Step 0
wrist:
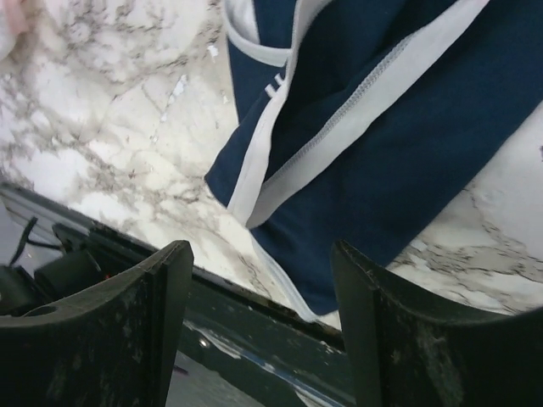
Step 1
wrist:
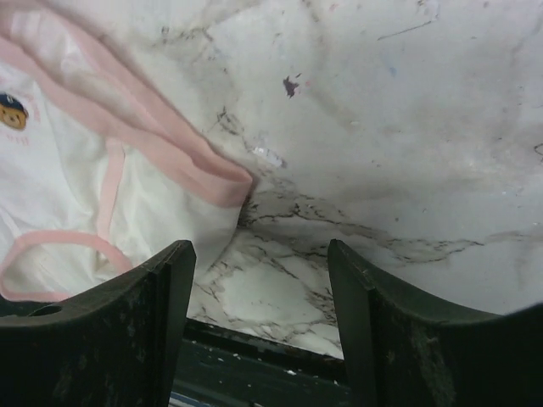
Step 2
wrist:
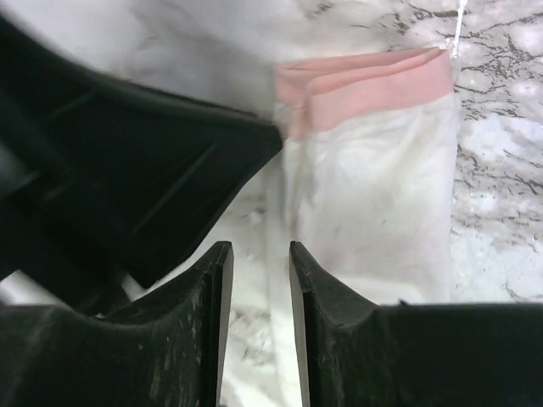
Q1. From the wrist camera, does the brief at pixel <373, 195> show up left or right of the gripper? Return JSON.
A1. {"value": "right"}

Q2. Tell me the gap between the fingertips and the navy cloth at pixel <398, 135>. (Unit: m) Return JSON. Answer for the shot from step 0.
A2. {"value_m": 0.078}

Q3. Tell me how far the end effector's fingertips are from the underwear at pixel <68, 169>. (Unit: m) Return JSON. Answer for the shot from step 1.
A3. {"value_m": 0.130}

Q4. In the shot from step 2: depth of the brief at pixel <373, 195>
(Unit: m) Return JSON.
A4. {"value_m": 0.158}

